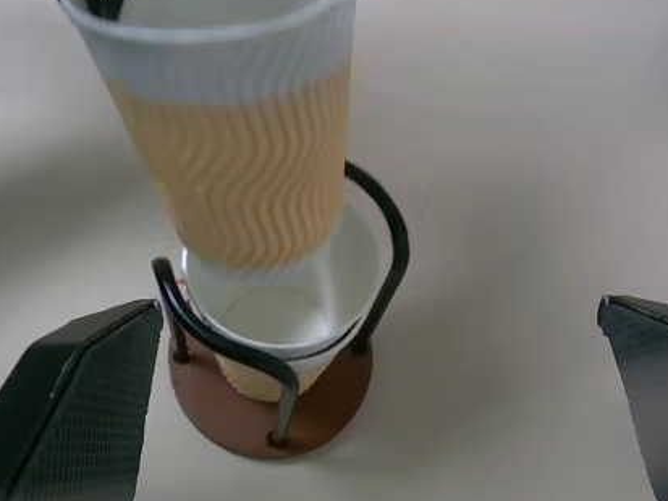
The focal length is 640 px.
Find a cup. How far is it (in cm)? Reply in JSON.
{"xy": [224, 58], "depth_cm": 13.9}
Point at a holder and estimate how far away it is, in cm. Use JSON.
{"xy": [235, 421], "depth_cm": 30.8}
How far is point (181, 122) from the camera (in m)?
0.15
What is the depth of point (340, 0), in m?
0.14
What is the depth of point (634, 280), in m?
0.38
